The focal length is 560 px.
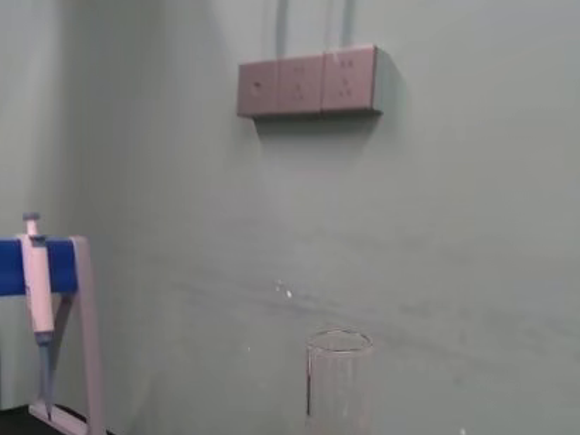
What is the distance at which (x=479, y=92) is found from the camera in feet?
2.413

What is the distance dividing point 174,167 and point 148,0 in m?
0.353

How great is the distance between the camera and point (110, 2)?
126.5cm

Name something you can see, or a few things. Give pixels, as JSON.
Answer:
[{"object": "test tube", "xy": [336, 391]}]

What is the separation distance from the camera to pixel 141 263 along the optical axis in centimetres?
118.3

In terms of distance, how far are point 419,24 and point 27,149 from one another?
1.134m

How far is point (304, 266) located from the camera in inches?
35.71

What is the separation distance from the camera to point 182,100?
1105mm

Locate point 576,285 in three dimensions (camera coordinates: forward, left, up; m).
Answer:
(0.649, -0.341, -0.082)

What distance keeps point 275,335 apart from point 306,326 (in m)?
0.071

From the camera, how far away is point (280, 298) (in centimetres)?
93.9

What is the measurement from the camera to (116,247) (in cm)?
124.4

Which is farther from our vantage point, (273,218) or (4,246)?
(273,218)

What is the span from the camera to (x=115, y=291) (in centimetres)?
124.8

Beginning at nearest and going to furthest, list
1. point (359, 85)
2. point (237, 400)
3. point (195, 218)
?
point (359, 85) < point (237, 400) < point (195, 218)

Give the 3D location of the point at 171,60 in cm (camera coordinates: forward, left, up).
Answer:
(112.8, 23.3, 30.8)

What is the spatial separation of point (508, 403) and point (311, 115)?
0.506 metres

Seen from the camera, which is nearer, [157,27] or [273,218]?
[273,218]
